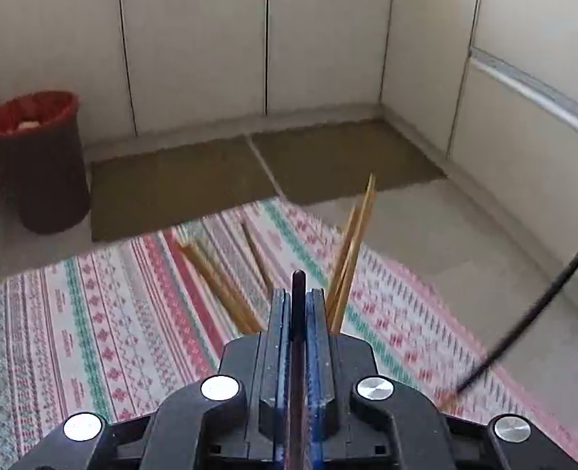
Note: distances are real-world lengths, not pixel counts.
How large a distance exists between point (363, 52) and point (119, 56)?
74.3 cm

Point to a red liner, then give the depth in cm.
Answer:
(21, 114), 95.8 cm

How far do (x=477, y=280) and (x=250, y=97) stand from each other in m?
0.82

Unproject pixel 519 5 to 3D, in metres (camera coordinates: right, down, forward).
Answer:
(0.495, -0.483, 0.752)

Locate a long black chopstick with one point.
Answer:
(552, 292)

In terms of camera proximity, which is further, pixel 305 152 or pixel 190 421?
pixel 305 152

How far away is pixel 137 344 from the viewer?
481mm

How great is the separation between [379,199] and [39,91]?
979mm

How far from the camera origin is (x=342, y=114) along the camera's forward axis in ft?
4.66

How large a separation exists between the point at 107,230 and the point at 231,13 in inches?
26.01

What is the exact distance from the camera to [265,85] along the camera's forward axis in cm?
125.9

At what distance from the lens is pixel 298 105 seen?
1.35 meters

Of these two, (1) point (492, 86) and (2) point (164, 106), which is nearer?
(1) point (492, 86)

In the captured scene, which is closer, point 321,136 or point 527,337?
point 527,337

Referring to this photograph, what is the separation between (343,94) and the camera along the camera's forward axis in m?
1.37

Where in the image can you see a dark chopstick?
(297,392)

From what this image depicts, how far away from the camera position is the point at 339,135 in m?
1.41

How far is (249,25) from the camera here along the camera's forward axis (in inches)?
43.87

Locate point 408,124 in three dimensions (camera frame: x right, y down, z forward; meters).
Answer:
(0.379, -0.348, 1.328)

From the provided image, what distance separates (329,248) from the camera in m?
0.62
